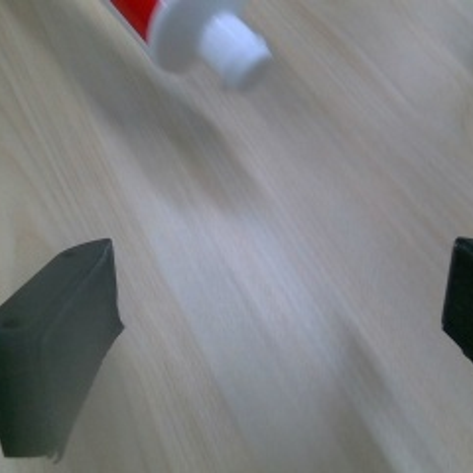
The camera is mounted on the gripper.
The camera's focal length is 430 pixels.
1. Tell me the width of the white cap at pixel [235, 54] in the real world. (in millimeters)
14 millimeters
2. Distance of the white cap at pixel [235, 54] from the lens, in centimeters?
12.7 centimeters
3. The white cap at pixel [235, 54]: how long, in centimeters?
2.1 centimeters
